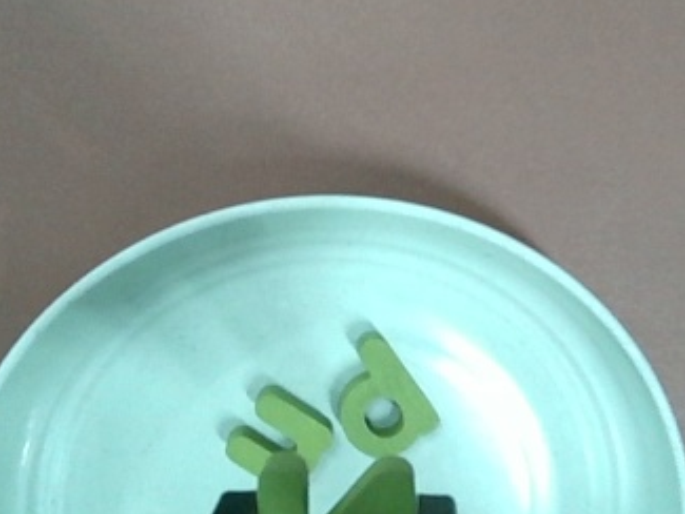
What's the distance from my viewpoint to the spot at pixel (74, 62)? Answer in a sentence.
In this image, the depth of the spot at pixel (74, 62) is roughly 21.9 centimetres.
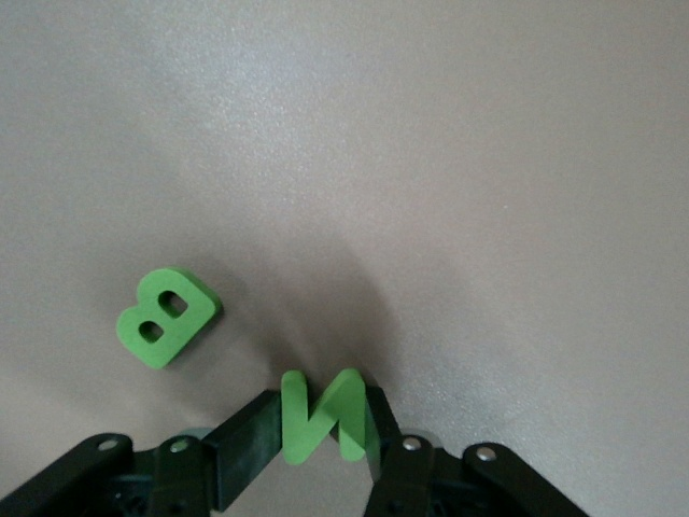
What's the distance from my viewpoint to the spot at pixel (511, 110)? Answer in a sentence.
In this image, the depth of the spot at pixel (511, 110) is roughly 14.9 centimetres.
